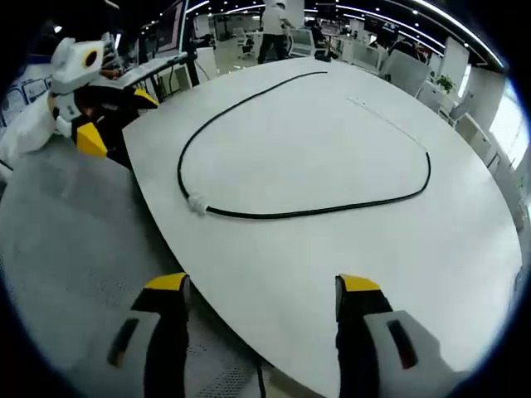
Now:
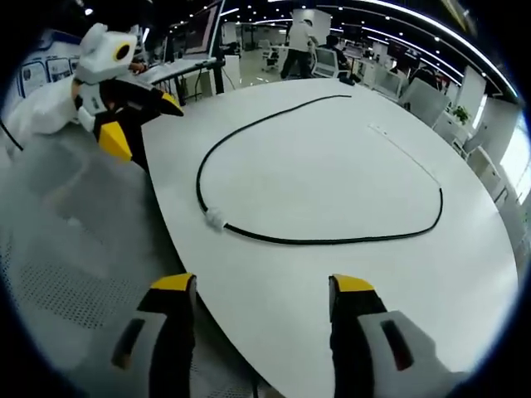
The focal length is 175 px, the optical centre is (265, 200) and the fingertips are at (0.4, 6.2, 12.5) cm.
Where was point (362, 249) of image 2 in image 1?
[348, 216]
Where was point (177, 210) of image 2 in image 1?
[162, 201]
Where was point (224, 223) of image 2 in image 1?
[206, 206]
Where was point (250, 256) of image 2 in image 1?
[234, 235]
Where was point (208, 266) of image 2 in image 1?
[197, 252]
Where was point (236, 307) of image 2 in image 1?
[227, 288]
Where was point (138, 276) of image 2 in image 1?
[134, 271]
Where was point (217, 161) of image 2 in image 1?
[198, 148]
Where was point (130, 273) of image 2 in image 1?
[126, 269]
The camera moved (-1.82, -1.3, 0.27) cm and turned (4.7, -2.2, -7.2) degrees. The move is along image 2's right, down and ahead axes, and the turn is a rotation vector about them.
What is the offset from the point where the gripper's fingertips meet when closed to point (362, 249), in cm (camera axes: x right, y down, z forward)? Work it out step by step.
In image 1: (348, 216)
Lens distortion: too large to triangulate
Estimated depth ≈ 21.0 cm
Right of the camera ≈ 13.6 cm
Down from the camera ≈ 6.9 cm
Offset = (right, down, depth) − fingertips = (13.6, 6.9, 21.0) − (0.4, 6.2, 12.5) = (13.2, 0.7, 8.5) cm
If I closed now, would that point be between the fingertips? no
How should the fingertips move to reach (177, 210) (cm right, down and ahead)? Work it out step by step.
In image 1: (162, 201)
Lens distortion: too large to triangulate
Estimated depth ≈ 24.6 cm
Right of the camera ≈ -13.7 cm
Down from the camera ≈ 1.6 cm
Offset = (right, down, depth) − fingertips = (-13.7, 1.6, 24.6) − (0.4, 6.2, 12.5) = (-14.1, -4.6, 12.1) cm
If I closed now, would that point be between the fingertips? no
